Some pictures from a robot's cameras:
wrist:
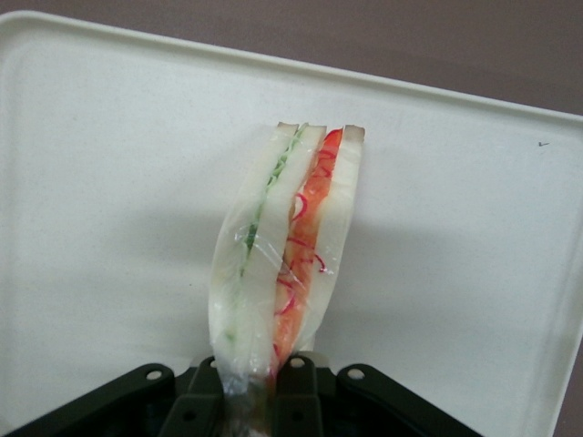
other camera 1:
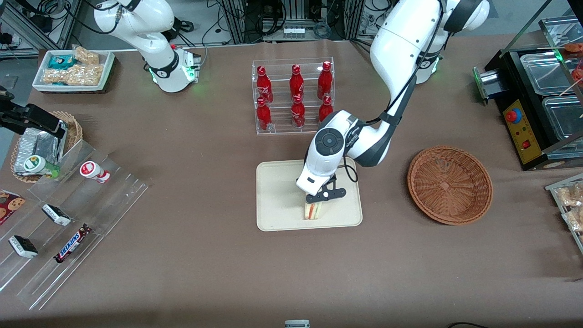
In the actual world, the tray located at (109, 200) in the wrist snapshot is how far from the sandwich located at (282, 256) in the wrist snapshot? 0.130 m
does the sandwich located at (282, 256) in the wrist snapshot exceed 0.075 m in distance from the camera yes
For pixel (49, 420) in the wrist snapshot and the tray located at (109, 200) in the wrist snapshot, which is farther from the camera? the tray located at (109, 200) in the wrist snapshot
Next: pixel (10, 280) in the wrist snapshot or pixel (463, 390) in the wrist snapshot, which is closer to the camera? pixel (10, 280) in the wrist snapshot
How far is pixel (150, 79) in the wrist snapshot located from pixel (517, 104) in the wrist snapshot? 0.214 m
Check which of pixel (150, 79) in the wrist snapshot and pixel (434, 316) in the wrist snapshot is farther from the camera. pixel (434, 316) in the wrist snapshot
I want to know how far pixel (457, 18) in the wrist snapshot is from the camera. 0.203 m
